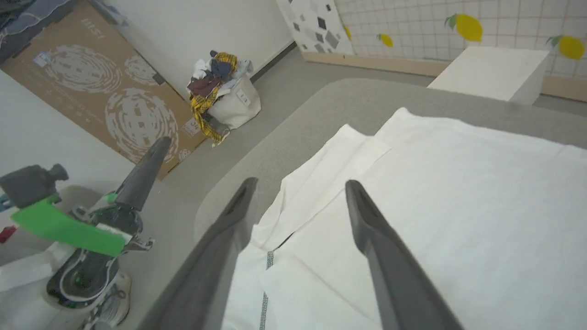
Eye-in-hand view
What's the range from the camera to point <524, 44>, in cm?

59.8

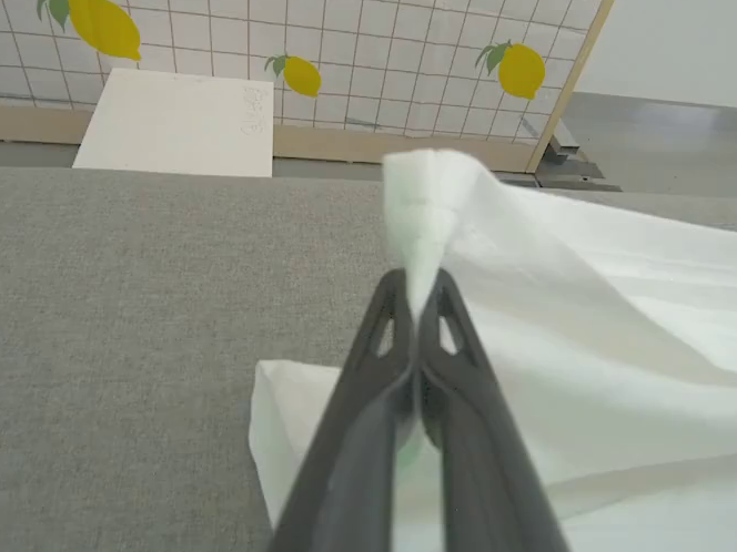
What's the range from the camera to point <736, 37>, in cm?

99.3

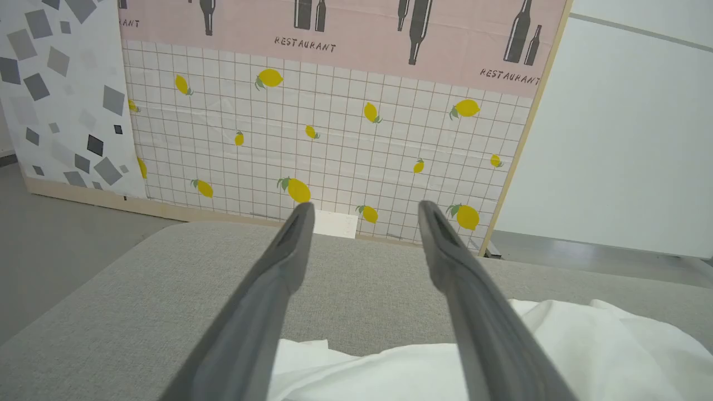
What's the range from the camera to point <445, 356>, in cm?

25.5

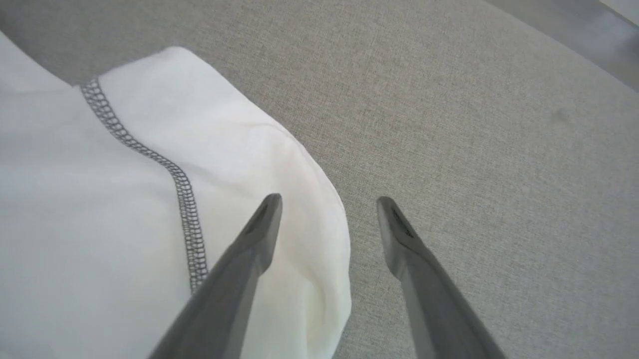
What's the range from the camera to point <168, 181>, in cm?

12.9

